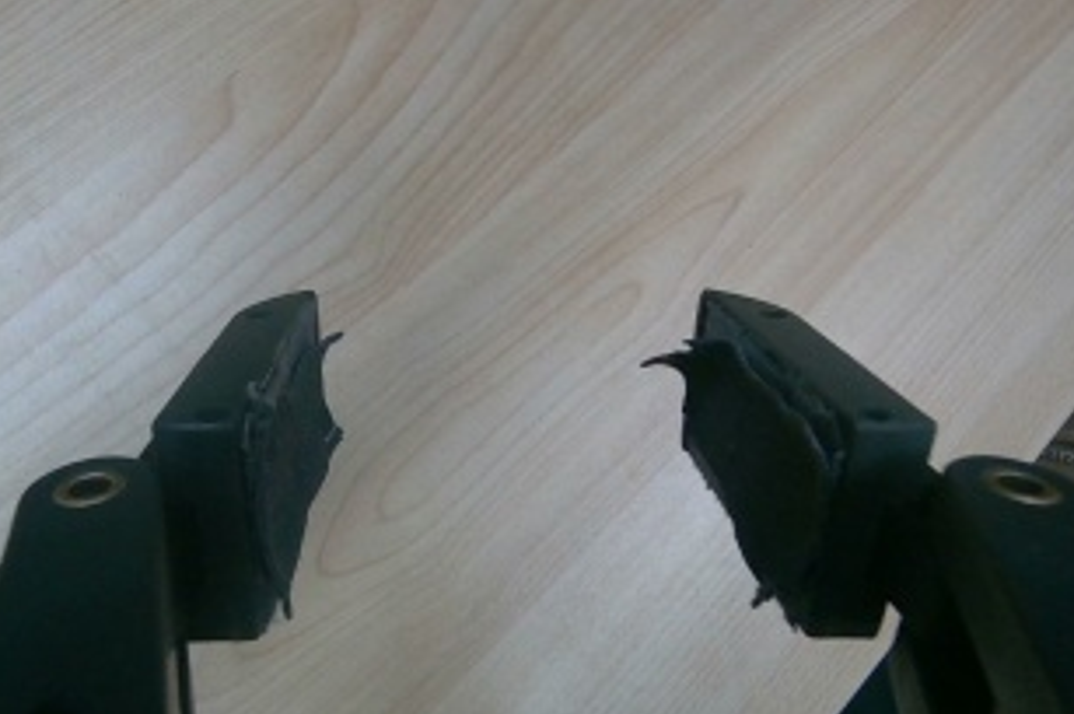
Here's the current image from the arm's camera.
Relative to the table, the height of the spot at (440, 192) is 0 inches.
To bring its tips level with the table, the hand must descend 4 inches.
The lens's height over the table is 8 inches.
